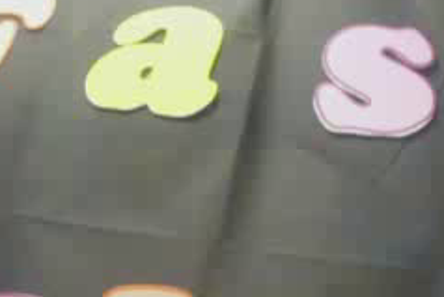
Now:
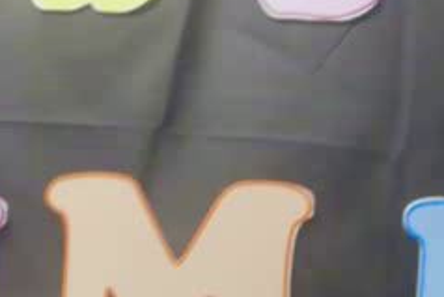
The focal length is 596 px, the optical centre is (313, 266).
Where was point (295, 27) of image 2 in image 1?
[352, 141]
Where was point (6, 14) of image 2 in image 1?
[59, 106]
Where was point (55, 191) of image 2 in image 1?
out of view
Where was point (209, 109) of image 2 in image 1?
[267, 223]
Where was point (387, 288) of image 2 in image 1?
out of view
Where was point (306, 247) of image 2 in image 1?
out of view
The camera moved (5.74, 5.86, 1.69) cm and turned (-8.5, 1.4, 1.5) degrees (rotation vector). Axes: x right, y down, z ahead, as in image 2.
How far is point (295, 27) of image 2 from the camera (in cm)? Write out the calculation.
In image 1: (352, 141)
Lens distortion: too large to triangulate
Estimated depth ≈ 82.5 cm
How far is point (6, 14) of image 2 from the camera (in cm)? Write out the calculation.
In image 1: (59, 106)
Lens distortion: too large to triangulate
Estimated depth ≈ 77.3 cm
